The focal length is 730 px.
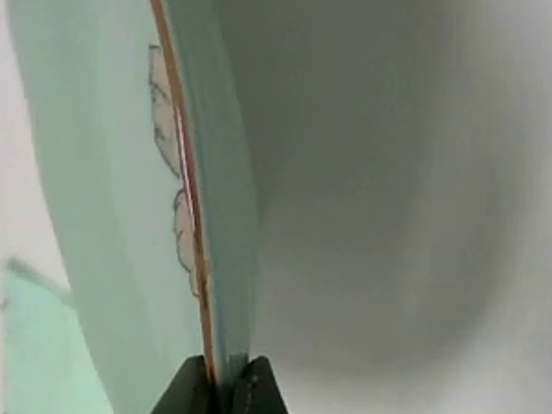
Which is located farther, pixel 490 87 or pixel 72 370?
pixel 72 370

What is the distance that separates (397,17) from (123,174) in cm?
12.7

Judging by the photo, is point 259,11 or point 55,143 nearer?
point 259,11

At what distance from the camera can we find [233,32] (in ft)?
0.782

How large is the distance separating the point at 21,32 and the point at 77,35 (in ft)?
0.132

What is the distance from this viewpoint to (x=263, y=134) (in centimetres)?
24.6

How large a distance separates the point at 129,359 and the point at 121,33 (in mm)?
155

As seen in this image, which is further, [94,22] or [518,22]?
[94,22]

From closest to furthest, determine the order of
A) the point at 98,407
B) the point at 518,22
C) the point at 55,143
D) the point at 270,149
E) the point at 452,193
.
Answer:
1. the point at 518,22
2. the point at 452,193
3. the point at 270,149
4. the point at 55,143
5. the point at 98,407

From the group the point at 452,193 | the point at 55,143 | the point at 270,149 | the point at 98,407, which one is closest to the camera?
the point at 452,193

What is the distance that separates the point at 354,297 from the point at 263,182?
0.051 metres

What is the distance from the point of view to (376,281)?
9.40 inches

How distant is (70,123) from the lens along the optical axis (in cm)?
29.7

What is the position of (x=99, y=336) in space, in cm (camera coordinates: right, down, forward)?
(-8.5, 6.3, 34.4)

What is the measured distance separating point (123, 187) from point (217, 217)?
16.0 centimetres

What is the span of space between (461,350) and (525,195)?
5.8 centimetres

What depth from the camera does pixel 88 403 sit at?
14.83 inches

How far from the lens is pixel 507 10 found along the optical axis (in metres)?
0.188

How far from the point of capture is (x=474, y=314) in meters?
0.222

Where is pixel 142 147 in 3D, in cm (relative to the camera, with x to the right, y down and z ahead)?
(-4.9, -2.1, 26.7)

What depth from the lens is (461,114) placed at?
0.666ft

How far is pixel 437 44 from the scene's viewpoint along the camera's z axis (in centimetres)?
20.1

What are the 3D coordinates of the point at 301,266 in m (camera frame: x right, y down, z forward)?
(0.009, 0.021, 0.256)
